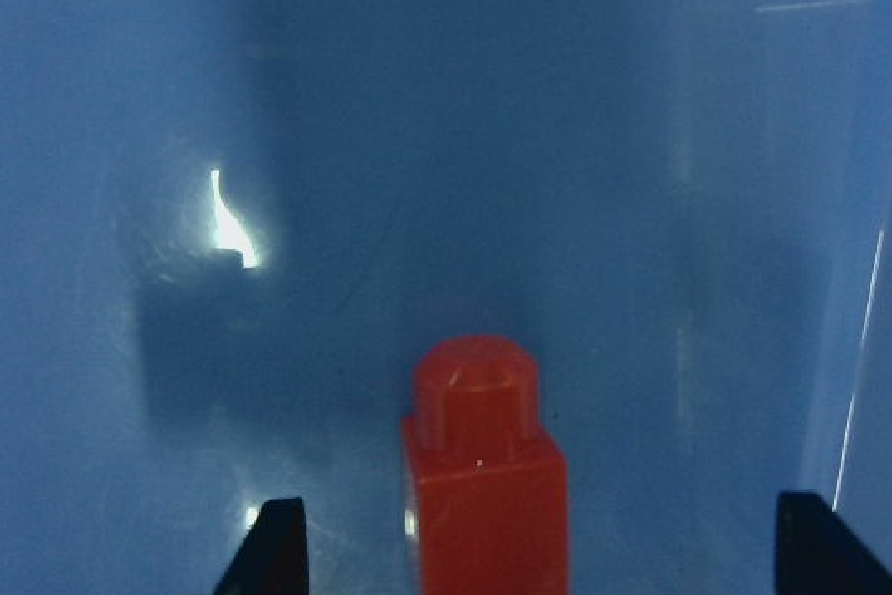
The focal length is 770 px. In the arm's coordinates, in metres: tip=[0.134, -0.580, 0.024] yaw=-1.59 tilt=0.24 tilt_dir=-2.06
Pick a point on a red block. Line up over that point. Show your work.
Red block: pixel (489, 506)
Where the gripper would land: (535, 511)
Offset right in the image ~ -0.011 m
Offset up in the image ~ 0.005 m
Image right, in the arm's axes = (cos(yaw), sin(yaw)) = (cos(-1.59), sin(-1.59)) = (-0.019, -1.000)
Image up, in the arm's axes = (-sin(yaw), cos(yaw)) = (1.000, -0.019)
Move = offset right * image right + offset up * image up = -0.011 * (-0.019, -1.000) + 0.005 * (1.000, -0.019) = (0.005, 0.011) m
New position = tip + move = (0.134, -0.580) + (0.005, 0.011) = (0.139, -0.569) m
Distance to move = sqrt(0.005**2 + 0.011**2) = 0.012 m
Lined up before the move (within 0.02 m)? 0.012 < 0.02, so yes
